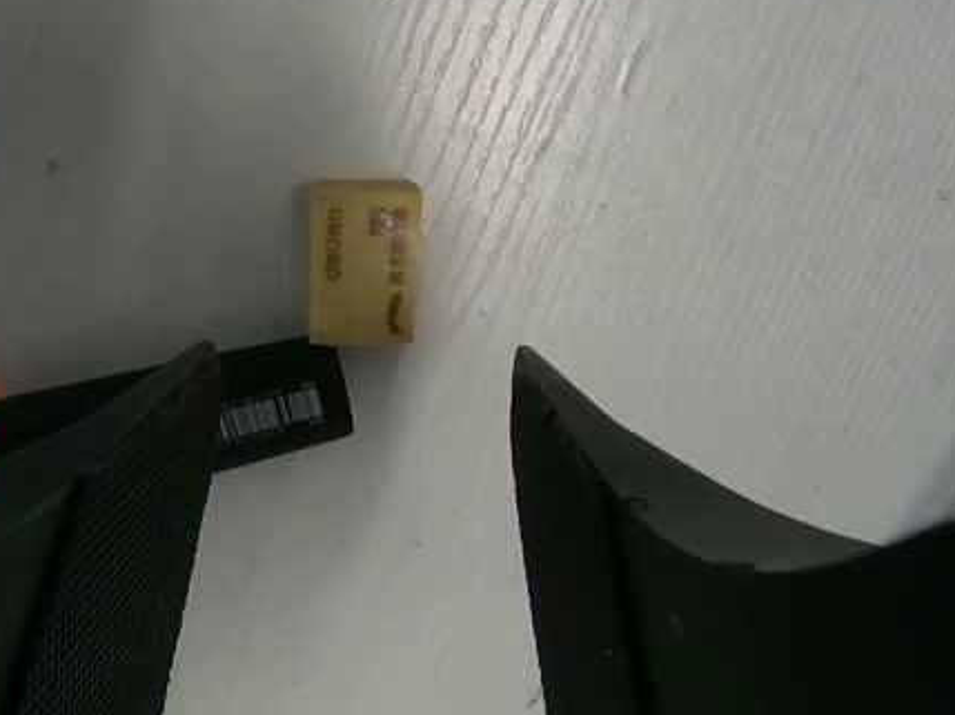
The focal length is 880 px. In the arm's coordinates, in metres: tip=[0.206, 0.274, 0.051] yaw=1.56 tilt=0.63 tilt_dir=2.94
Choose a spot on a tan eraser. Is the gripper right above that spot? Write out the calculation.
Tan eraser: pixel (366, 221)
Going straight down, the gripper lands at: (348, 313)
Offset right in the image ≈ 0.004 m
Offset up in the image ≈ 0.018 m
Image right, in the arm's axes = (cos(yaw), sin(yaw)) = (cos(1.56), sin(1.56)) = (0.011, 1.000)
Image up, in the arm's axes = (-sin(yaw), cos(yaw)) = (-1.000, 0.011)
Move = offset right · image right + offset up · image up = 0.004 · (0.011, 1.000) + 0.018 · (-1.000, 0.011) = (-0.018, 0.004) m
New position = tip + move = (0.206, 0.274) + (-0.018, 0.004) = (0.188, 0.278) m
Distance to move = √((-0.018)² + 0.004²) = 0.018 m
Lined up (within 0.02 m)? 0.018 < 0.02, so yes
